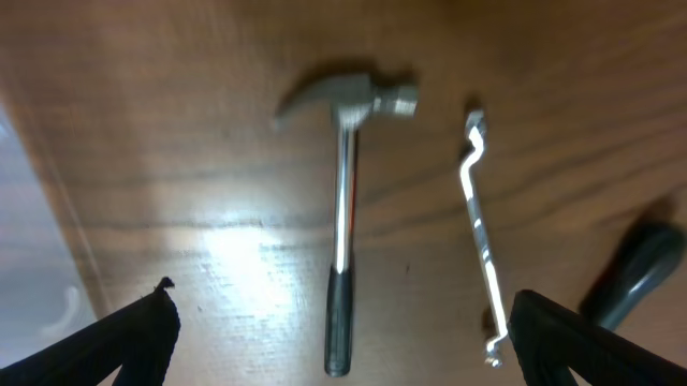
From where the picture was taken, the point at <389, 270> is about 20.9 cm away.
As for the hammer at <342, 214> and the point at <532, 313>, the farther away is the hammer at <342, 214>.
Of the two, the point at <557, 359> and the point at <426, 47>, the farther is the point at <426, 47>.
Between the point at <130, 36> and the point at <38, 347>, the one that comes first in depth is the point at <130, 36>.
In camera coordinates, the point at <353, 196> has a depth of 19.0 cm.
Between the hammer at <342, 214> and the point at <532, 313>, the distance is 11.8 cm.
